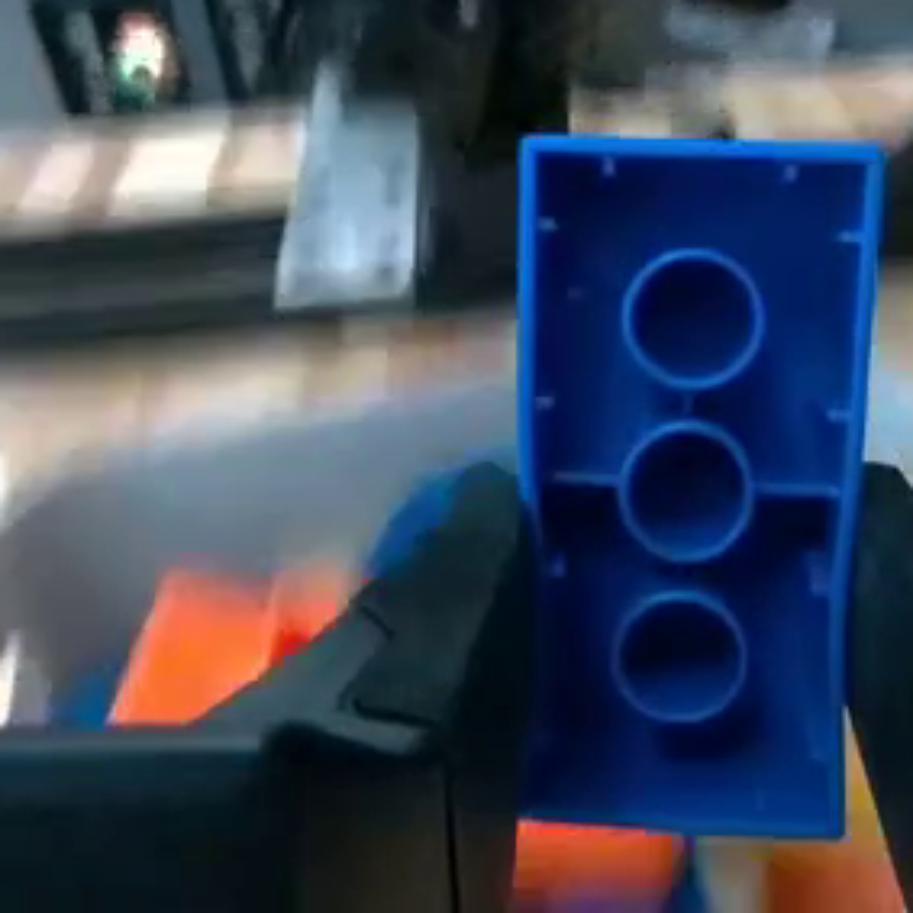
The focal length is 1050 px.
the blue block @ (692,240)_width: 3.0cm
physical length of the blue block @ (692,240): 6.4cm
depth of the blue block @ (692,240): 9.7cm
